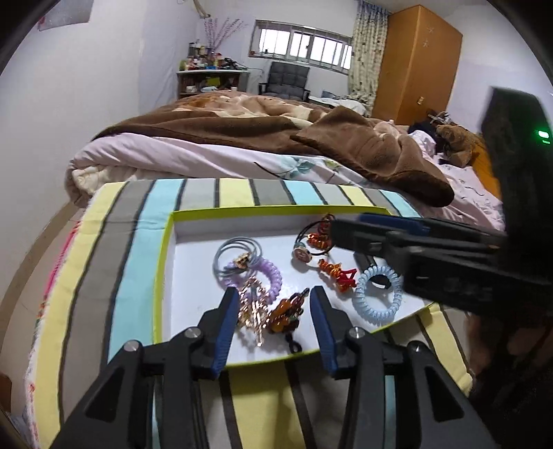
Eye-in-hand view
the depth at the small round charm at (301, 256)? about 21.8 cm
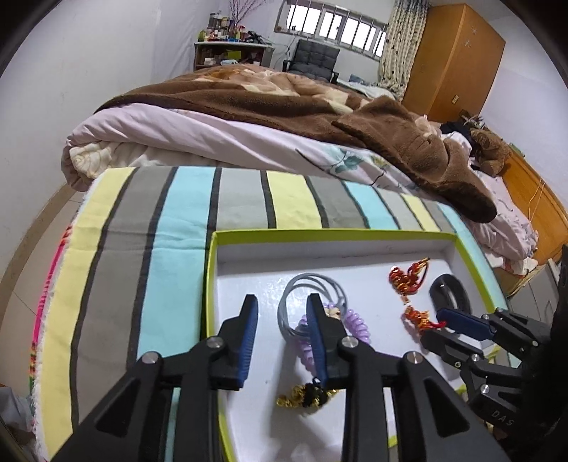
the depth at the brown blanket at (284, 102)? about 51.0 cm
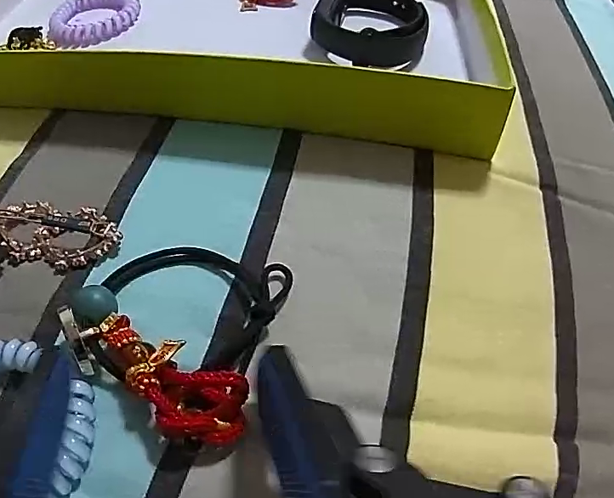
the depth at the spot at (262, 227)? about 17.1 cm
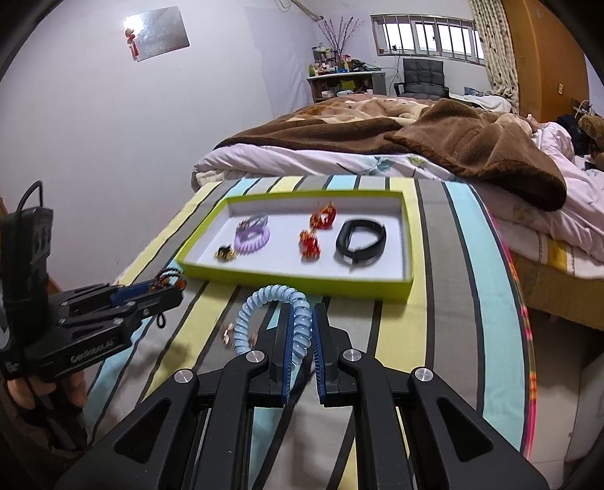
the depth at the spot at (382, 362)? about 16.8 cm
